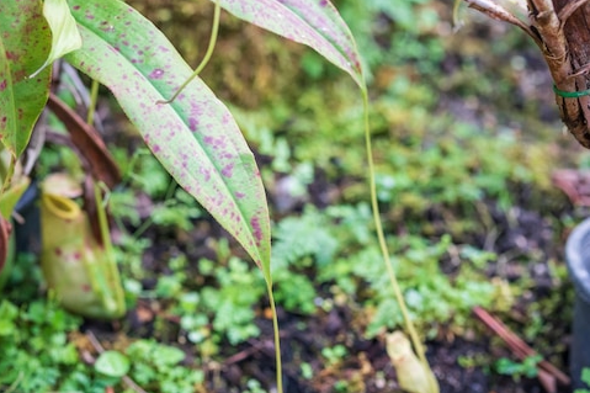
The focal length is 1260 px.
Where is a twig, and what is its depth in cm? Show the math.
Location: (524, 351)
Endpoints: (473, 308), (567, 384)
Span in pixels = √((567 − 473)² + (384 − 308)²) = 121 px
Real span ≈ 8.8 cm
Depth = focal length × real span / span in pixels = 1260 × 8.8 / 121 = 91.6 cm
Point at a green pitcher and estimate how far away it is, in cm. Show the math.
Location: (78, 254)
Endpoints: (48, 176), (101, 318)
Span in pixels = √((101 − 48)² + (318 − 176)²) = 152 px
Real span ≈ 10.7 cm
Depth = focal length × real span / span in pixels = 1260 × 10.7 / 152 = 88.7 cm
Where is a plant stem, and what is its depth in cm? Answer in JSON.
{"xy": [386, 249], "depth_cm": 78.6}
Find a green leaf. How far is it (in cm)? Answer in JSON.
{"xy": [179, 121], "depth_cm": 70.5}
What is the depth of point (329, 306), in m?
0.956
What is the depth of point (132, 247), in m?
0.990
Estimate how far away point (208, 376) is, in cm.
89.2
